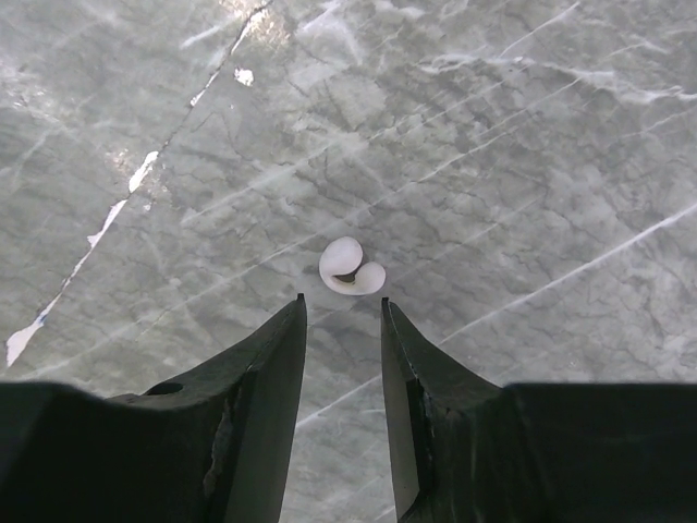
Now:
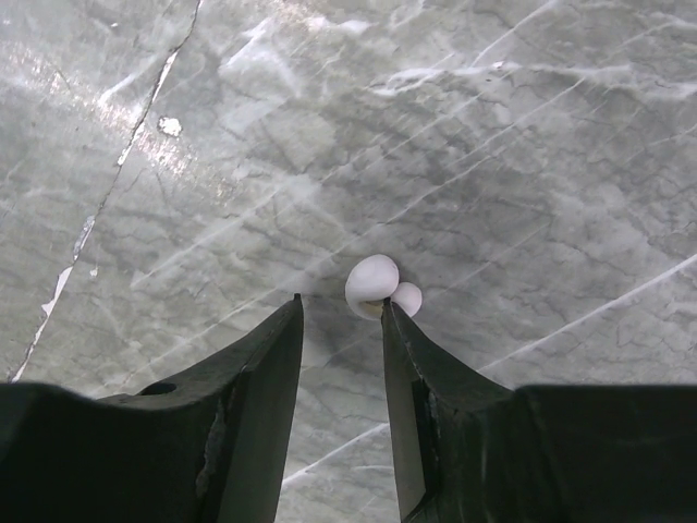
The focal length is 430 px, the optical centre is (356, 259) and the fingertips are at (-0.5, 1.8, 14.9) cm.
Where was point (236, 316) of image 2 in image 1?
[277, 258]
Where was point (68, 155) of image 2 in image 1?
[143, 92]
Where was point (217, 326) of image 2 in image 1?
[257, 267]
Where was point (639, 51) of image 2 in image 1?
[620, 62]
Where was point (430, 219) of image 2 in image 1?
[454, 182]
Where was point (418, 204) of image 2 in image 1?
[445, 168]
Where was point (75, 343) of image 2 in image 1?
[115, 277]
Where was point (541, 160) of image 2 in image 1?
[544, 140]
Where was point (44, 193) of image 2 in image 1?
[112, 125]
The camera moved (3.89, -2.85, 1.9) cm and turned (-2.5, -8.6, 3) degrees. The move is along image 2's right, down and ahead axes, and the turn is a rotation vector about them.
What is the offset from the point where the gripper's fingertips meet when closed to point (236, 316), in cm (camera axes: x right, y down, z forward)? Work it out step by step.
Same point in image 1: (277, 258)
Lens distortion: small
With the camera's turn undone = (277, 258) rotated by (2.5, 8.6, -3) degrees = (342, 242)
Parallax in x = 342 - 236 = 106 px
Pixels from centre = 342 - 356 = -14 px
Depth = (focal length * move right - pixels from centre * move ahead) / parallax = (430 * 3.89 - (-14) * 1.9) / 106 = (1672.7 - (-26.6)) / 106 = 1699.3 / 106 = 16.0 cm
Right of the camera = (x - centre x) * depth / focal length = (236 - 356) * 16.0 / 430 = -4.5 cm
Down from the camera = (y - centre y) * depth / focal length = (316 - 259) * 16.0 / 430 = 2.1 cm
From the fingertips = (right, down, depth) - fingertips = (-4.5, 2.1, 16.0) - (-0.5, 1.8, 14.9) = (-4.0, 0.3, 1.1) cm
Is that point where the fingertips would close? maybe
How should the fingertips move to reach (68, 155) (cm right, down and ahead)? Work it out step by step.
Same point in image 1: (143, 92)
Lens distortion: small
With the camera's turn undone = (143, 92) rotated by (2.5, 8.6, -3) degrees = (207, 90)
Parallax in x = 207 - 68 = 139 px
Pixels from centre = 207 - 356 = -149 px
Depth = (focal length * move right - pixels from centre * move ahead) / parallax = (430 * 3.89 - (-149) * 1.9) / 139 = (1672.7 - (-283.1)) / 139 = 1955.8 / 139 = 14.1 cm
Right of the camera = (x - centre x) * depth / focal length = (68 - 356) * 14.1 / 430 = -9.4 cm
Down from the camera = (y - centre y) * depth / focal length = (155 - 259) * 14.1 / 430 = -3.4 cm
From the fingertips = (right, down, depth) - fingertips = (-9.4, -3.4, 14.1) - (-0.5, 1.8, 14.9) = (-8.9, -5.2, -0.8) cm
Is that point where the fingertips would close? no
